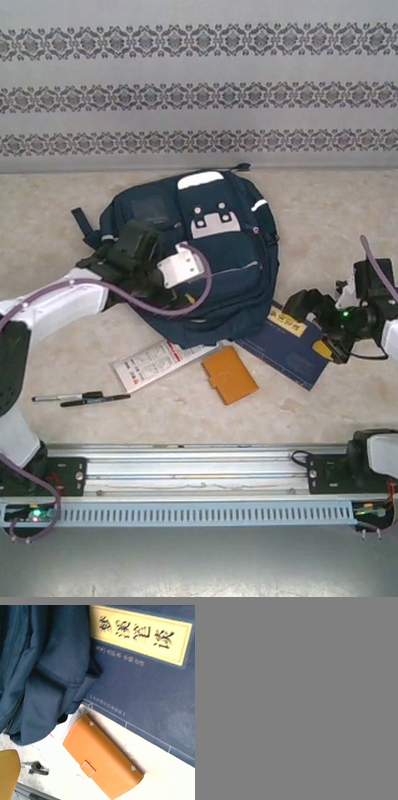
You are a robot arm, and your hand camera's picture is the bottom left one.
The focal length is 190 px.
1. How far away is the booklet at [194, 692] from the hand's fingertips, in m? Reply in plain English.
The straight-line distance between the gripper tips and the booklet at [194, 692] is 0.086 m.
